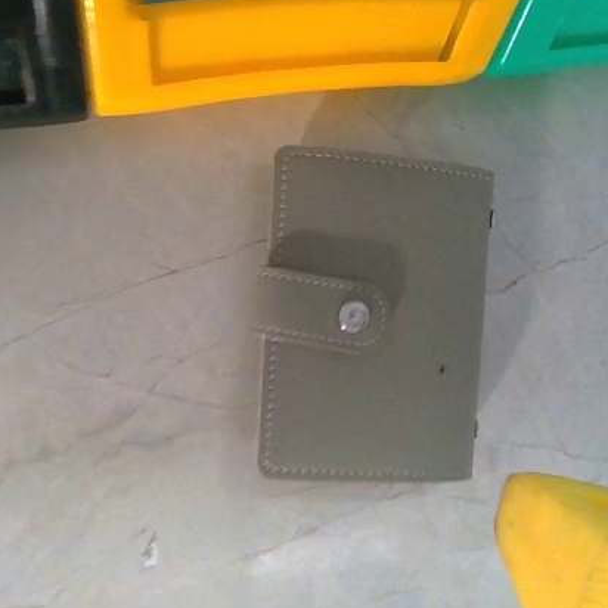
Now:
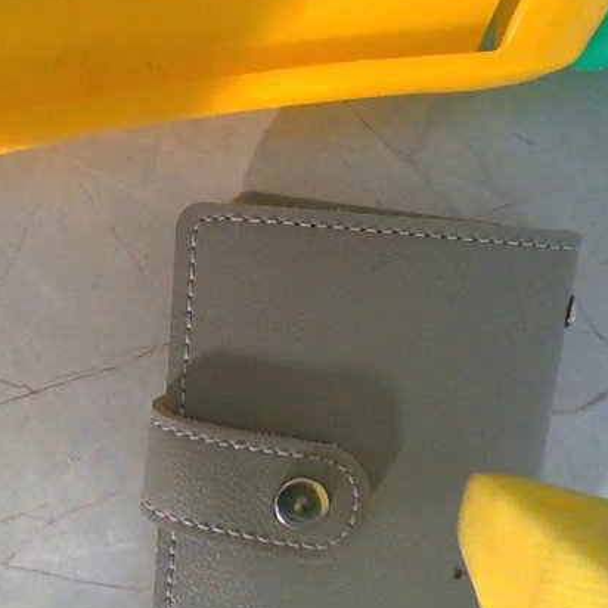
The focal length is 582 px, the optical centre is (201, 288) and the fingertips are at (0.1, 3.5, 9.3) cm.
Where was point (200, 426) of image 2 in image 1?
[292, 271]
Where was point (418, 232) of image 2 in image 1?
[408, 164]
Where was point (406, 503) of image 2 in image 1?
[411, 321]
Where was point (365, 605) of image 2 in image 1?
[390, 386]
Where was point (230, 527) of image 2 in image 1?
[311, 333]
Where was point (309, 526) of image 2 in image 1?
[358, 330]
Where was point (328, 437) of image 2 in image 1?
[366, 278]
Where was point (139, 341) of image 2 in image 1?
[239, 240]
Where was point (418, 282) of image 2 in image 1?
[409, 192]
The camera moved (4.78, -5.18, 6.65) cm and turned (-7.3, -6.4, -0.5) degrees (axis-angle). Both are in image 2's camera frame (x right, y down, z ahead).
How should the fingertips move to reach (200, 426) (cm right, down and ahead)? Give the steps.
Same point in image 1: (292, 271)
Lens distortion: small
With the camera's turn undone = (292, 271) rotated by (7.3, 6.4, 0.5) degrees = (362, 196)
Disparity in y = 196 − 426 = -230 px
Pixels from centre = 196 − 288 = -92 px
Depth = (focal length × move down − pixels from centre × move ahead) / disparity = (582 × (-5.18) − (-92) × 6.65) / (-230) = (-3014.76 − (-611.8)) / (-230) = -2402.96 / (-230) = 10.4 cm
Right of the camera = (x − centre x) × depth / focal length = (200 − 201) × 10.4 / 582 = 0.0 cm
Down from the camera = (y − centre y) × depth / focal length = (426 − 288) × 10.4 / 582 = 2.5 cm
Offset = (right, down, depth) − fingertips = (0.0, 2.5, 10.4) − (0.1, 3.5, 9.3) = (-0.1, -1.0, 1.1) cm
Is that point where the fingertips would close? maybe
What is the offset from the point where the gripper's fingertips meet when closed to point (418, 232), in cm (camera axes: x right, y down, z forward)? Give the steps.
Same point in image 1: (408, 164)
Lens distortion: small
With the camera's turn undone = (408, 164) rotated by (7.3, 6.4, 0.5) degrees = (496, 78)
Disparity in y = 78 − 232 = -154 px
Pixels from centre = 78 − 288 = -210 px
Depth = (focal length × move down − pixels from centre × move ahead) / disparity = (582 × (-5.18) − (-210) × 6.65) / (-154) = (-3014.76 − (-1396.5)) / (-154) = -1618.26 / (-154) = 10.5 cm
Right of the camera = (x − centre x) × depth / focal length = (418 − 201) × 10.5 / 582 = 3.9 cm
Down from the camera = (y − centre y) × depth / focal length = (232 − 288) × 10.5 / 582 = -1.0 cm
Offset = (right, down, depth) − fingertips = (3.9, -1.0, 10.5) − (0.1, 3.5, 9.3) = (3.8, -4.5, 1.2) cm
Is that point where the fingertips would close? no
